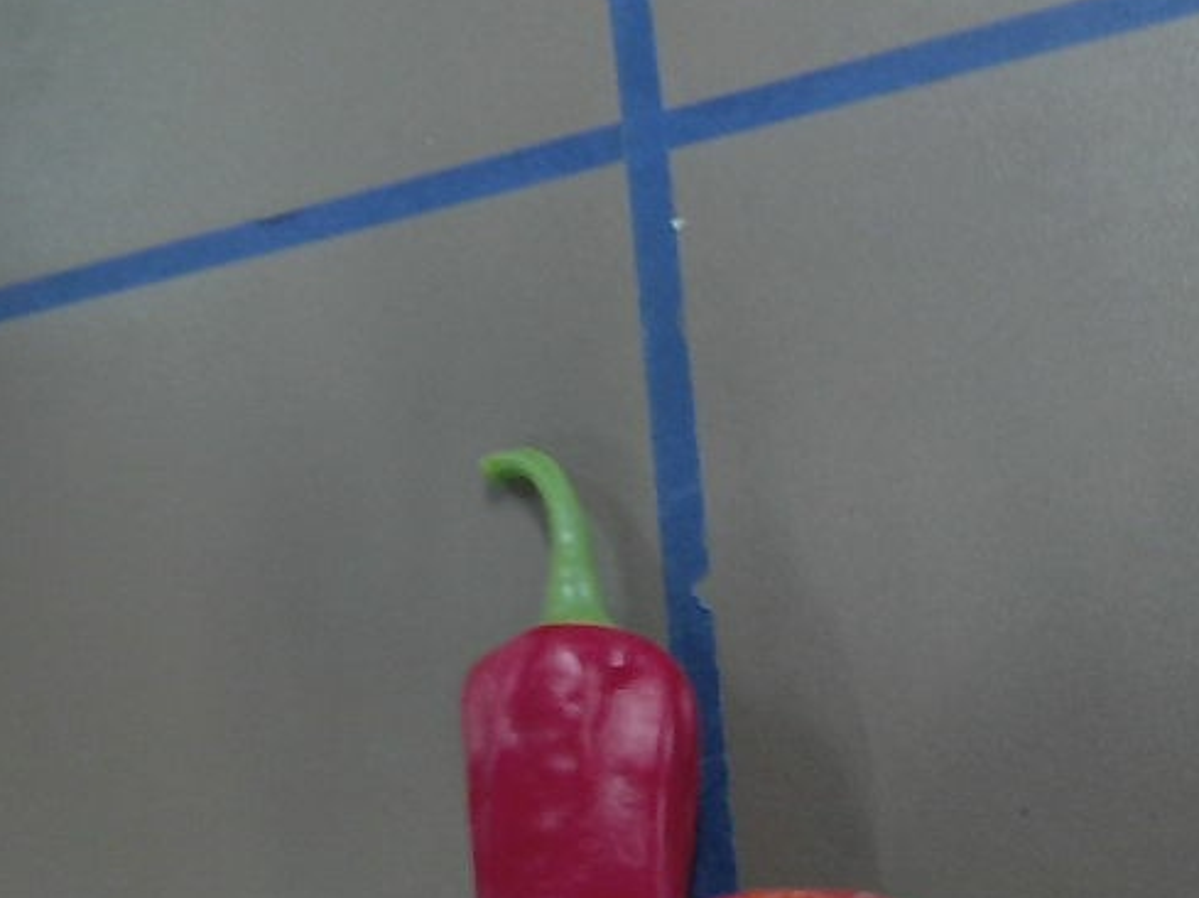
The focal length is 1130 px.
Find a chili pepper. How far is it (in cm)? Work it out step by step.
Location: (579, 712)
Edges: (470, 774), (697, 760)
Apparent size = √((697 − 470)² + (774 − 760)²) = 227 px
True size ≈ 3.9 cm
Distance from the camera = focal length × true size / apparent size = 1130 × 3.9 / 227 = 19.4 cm
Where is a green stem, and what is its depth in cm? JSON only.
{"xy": [574, 602], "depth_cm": 21.4}
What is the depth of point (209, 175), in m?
0.288
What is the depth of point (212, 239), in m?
0.283
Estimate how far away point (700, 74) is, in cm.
25.3
